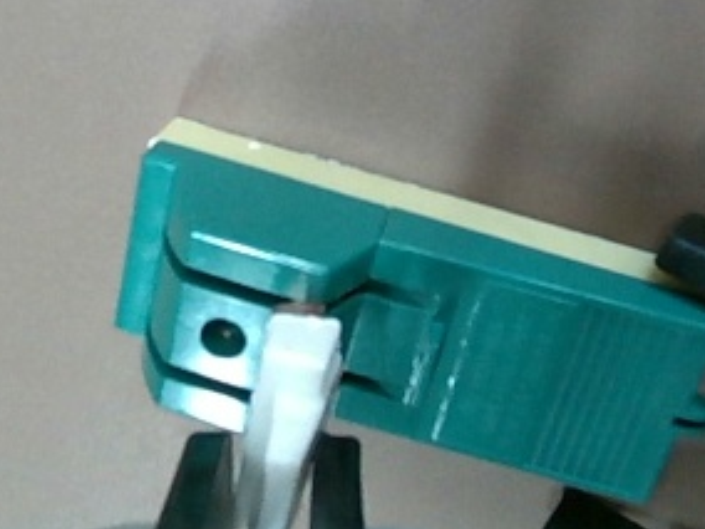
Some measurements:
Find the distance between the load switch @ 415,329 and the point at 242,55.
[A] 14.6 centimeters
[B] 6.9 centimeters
B
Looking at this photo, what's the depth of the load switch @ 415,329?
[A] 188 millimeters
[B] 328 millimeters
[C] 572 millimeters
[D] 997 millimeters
A
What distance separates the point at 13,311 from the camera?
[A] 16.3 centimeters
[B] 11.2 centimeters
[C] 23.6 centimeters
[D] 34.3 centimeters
C
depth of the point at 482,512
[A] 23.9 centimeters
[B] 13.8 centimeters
A
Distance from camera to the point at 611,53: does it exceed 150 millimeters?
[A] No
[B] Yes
B
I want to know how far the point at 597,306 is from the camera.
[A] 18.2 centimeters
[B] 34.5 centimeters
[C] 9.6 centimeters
A
